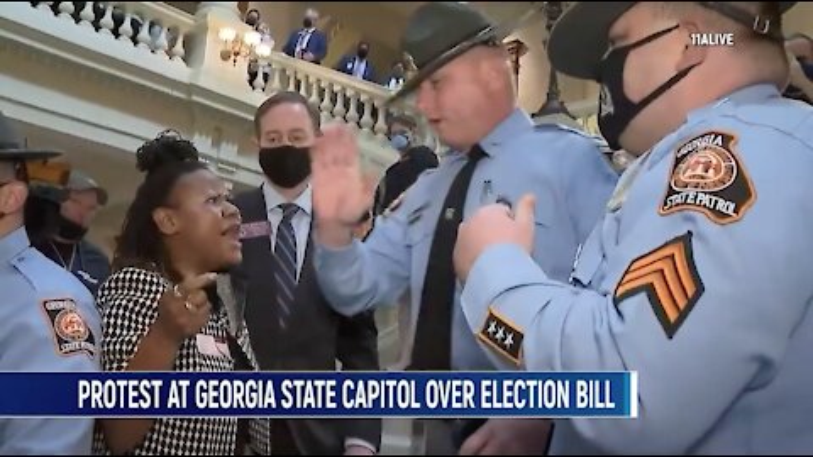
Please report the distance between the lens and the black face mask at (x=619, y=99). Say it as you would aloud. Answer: two hundred ten centimetres
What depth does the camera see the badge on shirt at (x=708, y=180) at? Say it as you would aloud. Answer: one hundred ninety-two centimetres
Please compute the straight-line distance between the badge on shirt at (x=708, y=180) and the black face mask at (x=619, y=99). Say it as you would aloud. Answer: twenty-three centimetres
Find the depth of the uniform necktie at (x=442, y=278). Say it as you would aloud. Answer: two hundred eleven centimetres
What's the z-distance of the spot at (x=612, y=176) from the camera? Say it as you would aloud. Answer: two hundred eleven centimetres
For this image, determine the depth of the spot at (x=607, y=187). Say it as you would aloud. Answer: two hundred ten centimetres
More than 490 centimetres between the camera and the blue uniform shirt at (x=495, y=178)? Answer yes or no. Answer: no
